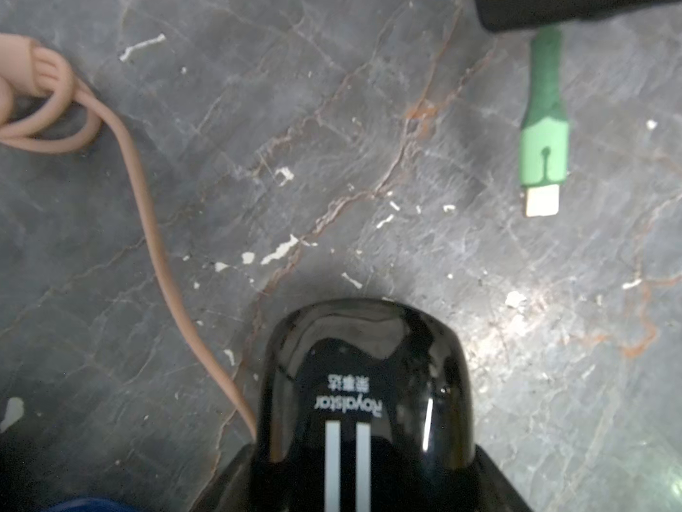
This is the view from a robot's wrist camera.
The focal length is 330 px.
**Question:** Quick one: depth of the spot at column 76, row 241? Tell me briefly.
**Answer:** About 0.110 m from the camera.

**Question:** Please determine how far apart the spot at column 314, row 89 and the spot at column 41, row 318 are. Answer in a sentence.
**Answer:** It comes to 0.111 m.

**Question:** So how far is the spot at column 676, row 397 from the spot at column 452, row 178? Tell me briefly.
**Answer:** About 0.104 m apart.

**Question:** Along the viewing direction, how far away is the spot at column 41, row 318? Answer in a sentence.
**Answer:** I'd estimate 0.109 m.

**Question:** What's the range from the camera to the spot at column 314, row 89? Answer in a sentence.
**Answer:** It's roughly 0.108 m from the lens.

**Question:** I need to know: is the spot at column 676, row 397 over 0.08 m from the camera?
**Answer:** Yes.

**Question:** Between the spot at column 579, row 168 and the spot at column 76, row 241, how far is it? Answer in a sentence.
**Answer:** The distance is about 0.165 m.

